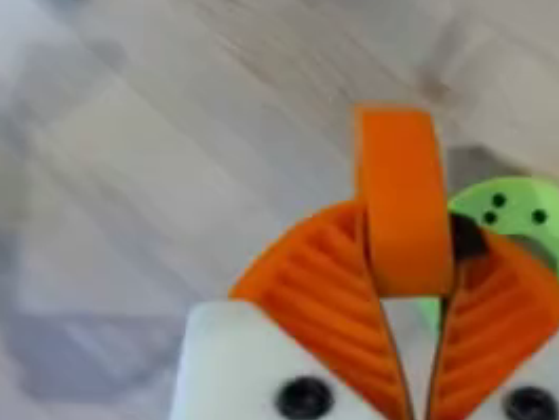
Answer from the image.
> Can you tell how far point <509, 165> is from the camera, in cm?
34.8
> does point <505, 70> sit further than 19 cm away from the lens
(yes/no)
Yes.
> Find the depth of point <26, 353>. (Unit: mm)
435
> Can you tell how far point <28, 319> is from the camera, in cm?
43.5
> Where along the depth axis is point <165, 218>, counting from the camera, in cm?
40.8
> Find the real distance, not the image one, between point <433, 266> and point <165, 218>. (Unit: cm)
25.2
